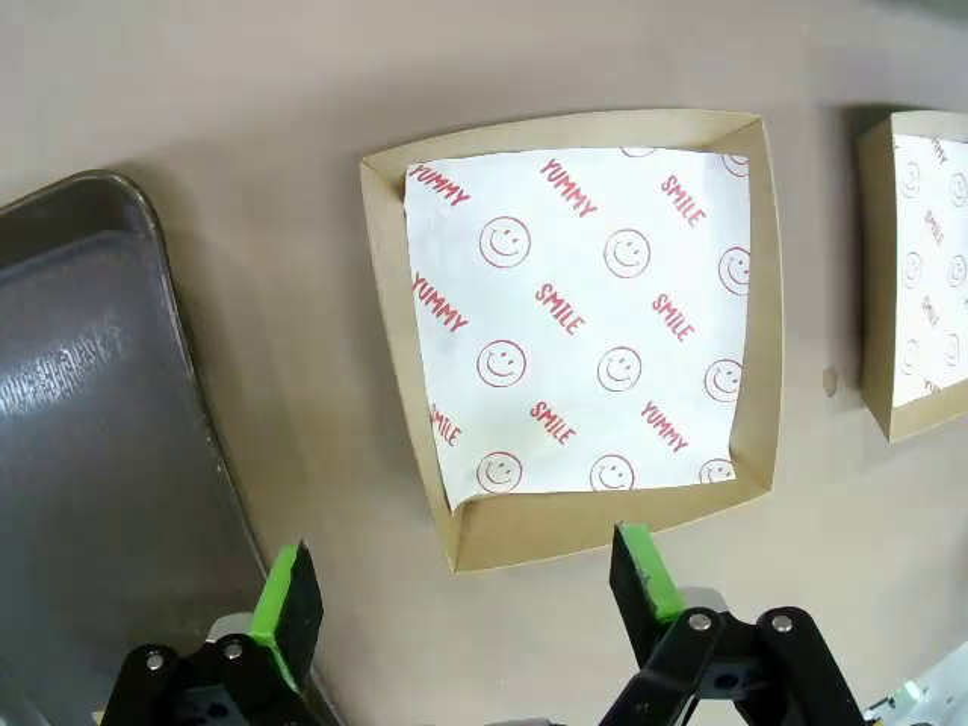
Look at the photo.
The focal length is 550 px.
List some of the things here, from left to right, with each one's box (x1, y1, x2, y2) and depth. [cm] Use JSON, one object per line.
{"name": "dark metal baking tray", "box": [0, 171, 263, 726], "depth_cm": 20.1}
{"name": "brown cardboard tray", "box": [361, 109, 783, 572], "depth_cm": 20.2}
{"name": "white printed paper sheet", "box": [405, 148, 750, 508], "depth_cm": 19.5}
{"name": "white printed paper sheet", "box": [892, 135, 968, 407], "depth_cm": 19.5}

